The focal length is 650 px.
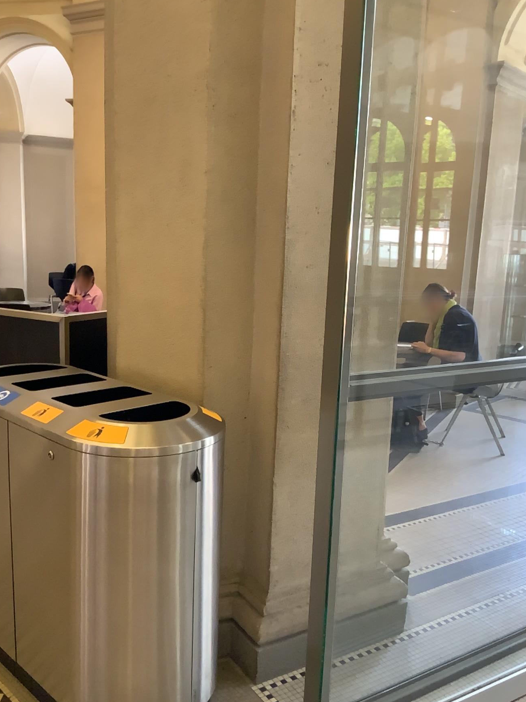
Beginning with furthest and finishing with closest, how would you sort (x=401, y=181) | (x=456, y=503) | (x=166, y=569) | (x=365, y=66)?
(x=456, y=503) → (x=401, y=181) → (x=166, y=569) → (x=365, y=66)

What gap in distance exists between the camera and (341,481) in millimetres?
2350

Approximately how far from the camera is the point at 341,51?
5.74 ft

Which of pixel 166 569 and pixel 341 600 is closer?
pixel 166 569

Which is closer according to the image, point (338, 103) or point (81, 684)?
point (338, 103)

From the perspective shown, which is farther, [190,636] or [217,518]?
[217,518]

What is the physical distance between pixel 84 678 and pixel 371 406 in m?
1.35

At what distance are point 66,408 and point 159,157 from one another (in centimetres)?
98

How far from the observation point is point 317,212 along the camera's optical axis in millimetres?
2160

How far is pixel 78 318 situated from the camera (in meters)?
2.98

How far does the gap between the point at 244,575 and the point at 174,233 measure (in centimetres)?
130

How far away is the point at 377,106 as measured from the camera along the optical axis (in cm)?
226

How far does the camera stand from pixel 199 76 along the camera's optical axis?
2.16 m

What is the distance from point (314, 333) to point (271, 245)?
33cm

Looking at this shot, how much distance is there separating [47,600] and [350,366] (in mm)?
1274

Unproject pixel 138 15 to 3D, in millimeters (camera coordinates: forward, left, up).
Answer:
(2345, 448, 1207)

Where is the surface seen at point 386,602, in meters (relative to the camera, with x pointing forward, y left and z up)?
(2.66, -0.51, -1.04)

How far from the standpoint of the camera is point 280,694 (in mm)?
2225

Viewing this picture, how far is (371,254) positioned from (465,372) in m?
0.55

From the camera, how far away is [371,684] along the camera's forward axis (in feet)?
7.52

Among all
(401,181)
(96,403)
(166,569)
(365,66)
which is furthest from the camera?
(401,181)

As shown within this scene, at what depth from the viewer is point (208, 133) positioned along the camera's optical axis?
2.17 m

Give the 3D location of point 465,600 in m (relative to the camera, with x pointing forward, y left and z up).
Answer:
(2.89, -0.91, -1.12)
